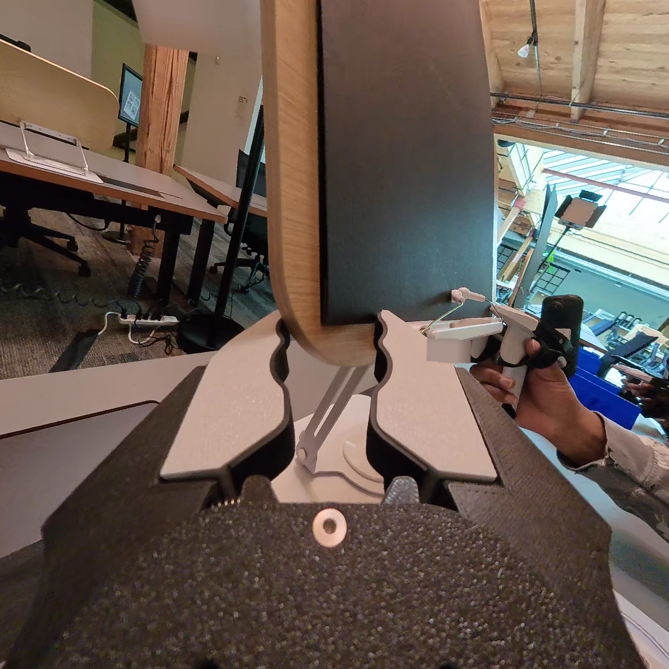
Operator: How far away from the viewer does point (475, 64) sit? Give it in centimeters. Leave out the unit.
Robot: 22.2
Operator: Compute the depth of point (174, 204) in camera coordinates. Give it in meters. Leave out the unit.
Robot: 1.194
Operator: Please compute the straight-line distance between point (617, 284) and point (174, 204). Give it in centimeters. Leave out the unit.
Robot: 664.5
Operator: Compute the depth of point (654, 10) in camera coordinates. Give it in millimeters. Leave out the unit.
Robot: 2520
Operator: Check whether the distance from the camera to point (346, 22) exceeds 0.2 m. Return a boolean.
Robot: false
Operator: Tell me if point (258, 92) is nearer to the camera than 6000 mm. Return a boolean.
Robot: true
